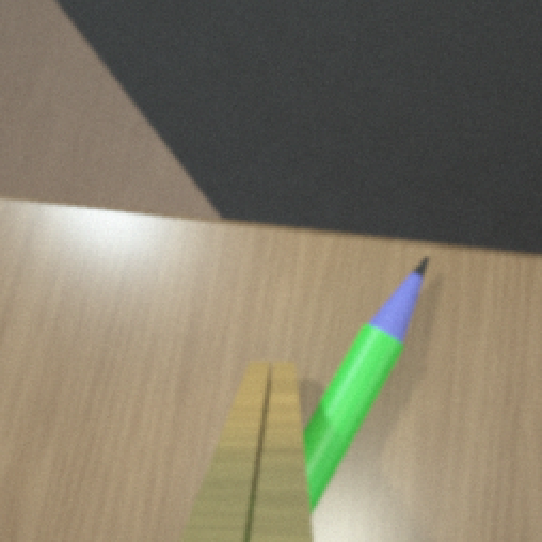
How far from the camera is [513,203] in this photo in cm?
56.4

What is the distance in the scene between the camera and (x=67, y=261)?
0.17 meters

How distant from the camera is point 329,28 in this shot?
359 millimetres

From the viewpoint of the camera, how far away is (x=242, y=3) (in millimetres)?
353

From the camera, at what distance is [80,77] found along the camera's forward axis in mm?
1083

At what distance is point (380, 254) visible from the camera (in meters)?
0.15
